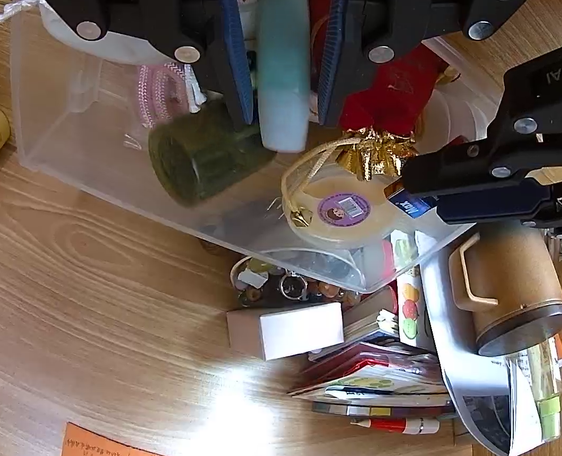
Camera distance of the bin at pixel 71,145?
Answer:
17.2 cm
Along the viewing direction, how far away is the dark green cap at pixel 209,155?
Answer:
12.7 cm
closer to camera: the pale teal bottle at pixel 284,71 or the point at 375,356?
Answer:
The pale teal bottle at pixel 284,71
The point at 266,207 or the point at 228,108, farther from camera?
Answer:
The point at 266,207
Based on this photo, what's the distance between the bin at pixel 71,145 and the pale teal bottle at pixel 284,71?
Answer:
15.3 cm
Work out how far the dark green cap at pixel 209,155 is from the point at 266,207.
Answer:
10.5 cm
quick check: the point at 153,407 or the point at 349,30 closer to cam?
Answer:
The point at 349,30
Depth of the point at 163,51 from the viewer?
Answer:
7.2 cm
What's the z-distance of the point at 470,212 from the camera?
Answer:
13.5 cm
